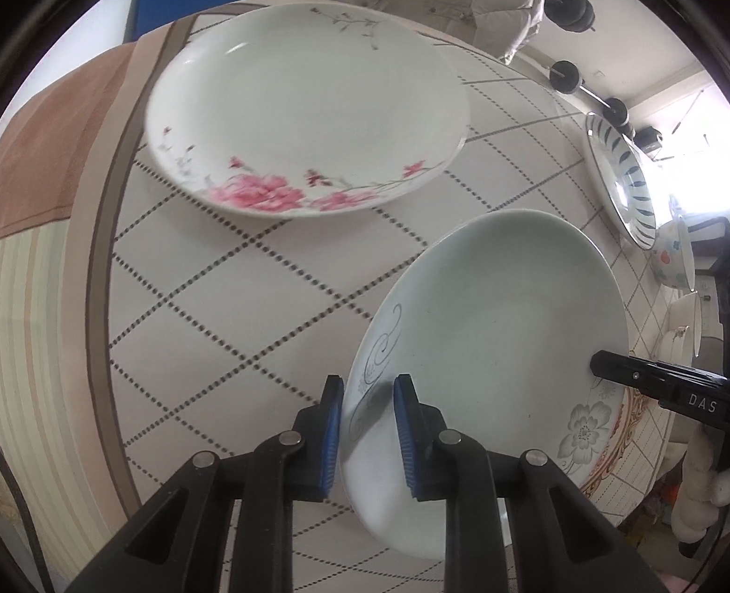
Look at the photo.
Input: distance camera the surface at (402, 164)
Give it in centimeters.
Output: 19.0 centimeters
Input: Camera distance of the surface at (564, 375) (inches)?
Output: 6.5 inches
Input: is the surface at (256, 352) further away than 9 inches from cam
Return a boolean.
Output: false
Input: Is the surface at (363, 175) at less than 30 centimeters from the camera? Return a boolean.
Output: true
